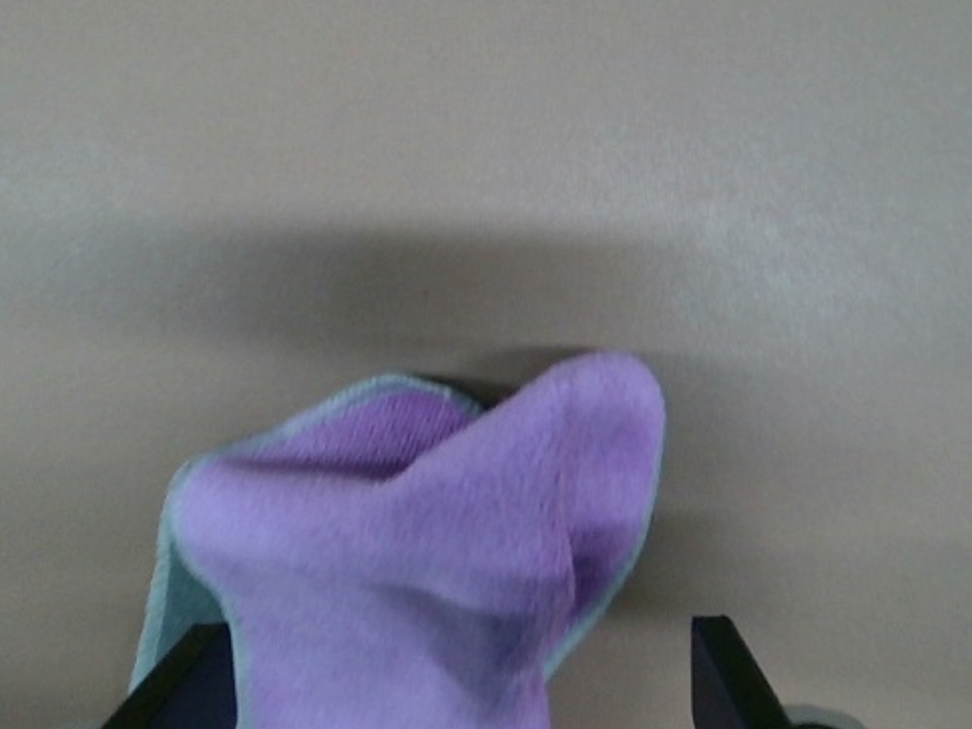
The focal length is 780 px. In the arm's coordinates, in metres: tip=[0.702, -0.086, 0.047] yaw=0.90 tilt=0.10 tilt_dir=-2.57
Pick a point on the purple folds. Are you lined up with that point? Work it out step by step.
Purple folds: pixel (414, 605)
Going straight down, the gripper lands at: (477, 594)
Error right in the image ≈ -0.017 m
Error up in the image ≈ -0.006 m
Image right, in the arm's axes = (cos(yaw), sin(yaw)) = (cos(0.90), sin(0.90)) = (0.622, 0.783)
Image up, in the arm's axes = (-sin(yaw), cos(yaw)) = (-0.783, 0.622)
Move = error right × image right + error up × image up = -0.017 × (0.622, 0.783) + (-0.006) × (-0.783, 0.622) = (-0.006, -0.017) m
New position = tip + move = (0.702, -0.086) + (-0.006, -0.017) = (0.696, -0.103) m
Distance to move = √((-0.006)² + (-0.017)²) = 0.018 m
Lined up (within 0.02 m)? 0.018 < 0.02, so yes
